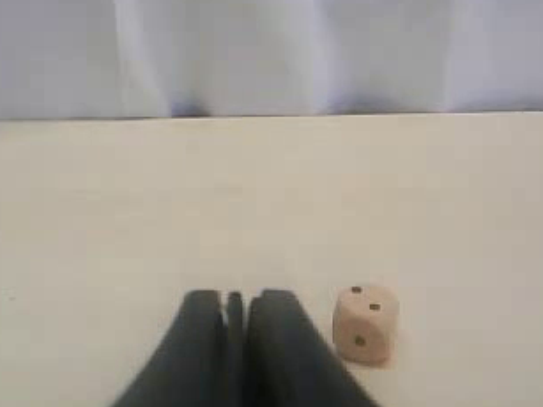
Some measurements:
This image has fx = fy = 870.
need width of the die
(1) 3.1 cm
(2) 2.0 cm

(1)

So how far away from us is the die in this picture?
(1) 72.9 cm
(2) 14.3 cm
(3) 42.3 cm
(4) 24.6 cm

(3)

